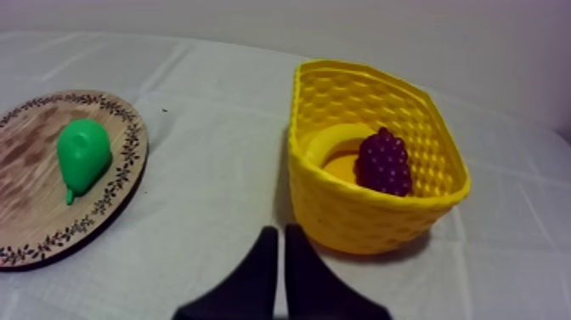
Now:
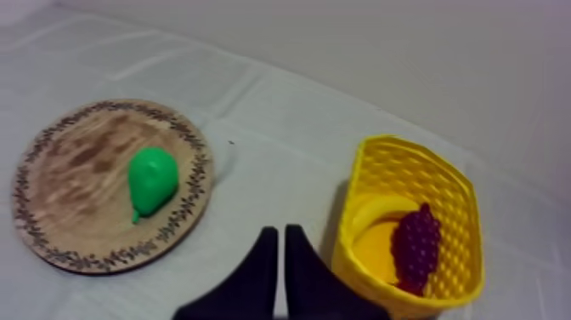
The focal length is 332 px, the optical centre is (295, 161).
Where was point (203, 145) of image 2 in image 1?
[135, 116]
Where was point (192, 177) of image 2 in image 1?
[126, 146]
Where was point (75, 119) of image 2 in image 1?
[4, 122]
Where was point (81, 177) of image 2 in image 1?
[12, 173]
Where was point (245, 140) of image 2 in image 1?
[178, 105]
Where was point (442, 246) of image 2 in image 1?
[412, 164]
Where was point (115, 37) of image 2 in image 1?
[40, 46]
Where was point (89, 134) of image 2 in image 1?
[19, 132]
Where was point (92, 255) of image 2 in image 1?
[26, 246]
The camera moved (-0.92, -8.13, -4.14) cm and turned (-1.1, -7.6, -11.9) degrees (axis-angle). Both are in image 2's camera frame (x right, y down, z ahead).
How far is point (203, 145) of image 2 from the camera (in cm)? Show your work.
In image 1: (135, 116)
Lens distortion: too large to triangulate
Depth ≈ 46.2 cm
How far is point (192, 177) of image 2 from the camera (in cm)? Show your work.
In image 1: (126, 146)
Lens distortion: too large to triangulate
Depth ≈ 42.1 cm
